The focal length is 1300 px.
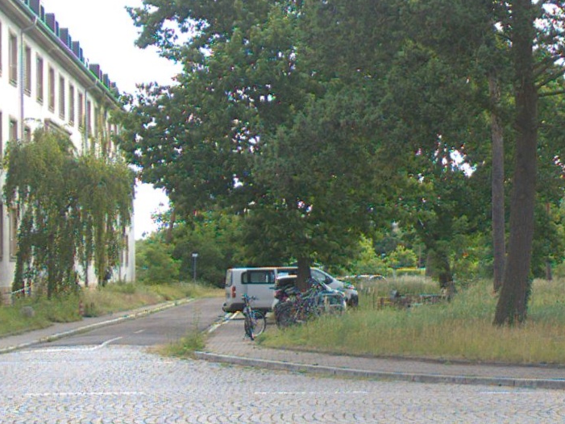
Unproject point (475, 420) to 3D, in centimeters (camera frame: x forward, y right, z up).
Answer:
(1347, 202, -208)

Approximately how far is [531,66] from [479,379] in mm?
8593

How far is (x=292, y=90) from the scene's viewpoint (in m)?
38.7

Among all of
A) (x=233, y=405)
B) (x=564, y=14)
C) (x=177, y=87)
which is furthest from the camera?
(x=177, y=87)

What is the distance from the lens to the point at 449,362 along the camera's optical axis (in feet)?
71.9

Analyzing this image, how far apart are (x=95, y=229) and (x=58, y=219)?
1.71 m

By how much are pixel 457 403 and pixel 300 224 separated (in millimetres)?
25381

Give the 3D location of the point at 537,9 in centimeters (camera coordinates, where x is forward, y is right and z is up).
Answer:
(2461, 485, 367)

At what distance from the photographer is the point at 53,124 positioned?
207 ft

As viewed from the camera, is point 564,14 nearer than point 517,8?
Yes

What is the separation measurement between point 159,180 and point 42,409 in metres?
25.0

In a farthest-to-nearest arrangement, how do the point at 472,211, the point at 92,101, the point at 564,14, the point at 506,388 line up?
the point at 92,101 → the point at 472,211 → the point at 564,14 → the point at 506,388

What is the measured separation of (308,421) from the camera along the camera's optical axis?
13.5 meters

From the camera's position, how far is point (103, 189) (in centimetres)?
5094

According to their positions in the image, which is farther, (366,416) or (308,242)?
(308,242)

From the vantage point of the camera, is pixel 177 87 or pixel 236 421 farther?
pixel 177 87

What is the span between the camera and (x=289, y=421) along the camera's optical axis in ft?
44.6

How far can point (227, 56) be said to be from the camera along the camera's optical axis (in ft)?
128

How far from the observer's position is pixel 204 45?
44.1 m

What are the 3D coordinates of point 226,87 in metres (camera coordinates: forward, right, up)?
(38.38, -1.61, 3.46)

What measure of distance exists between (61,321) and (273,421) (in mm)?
31744

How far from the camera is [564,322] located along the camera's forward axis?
28147mm

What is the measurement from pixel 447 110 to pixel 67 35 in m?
51.0
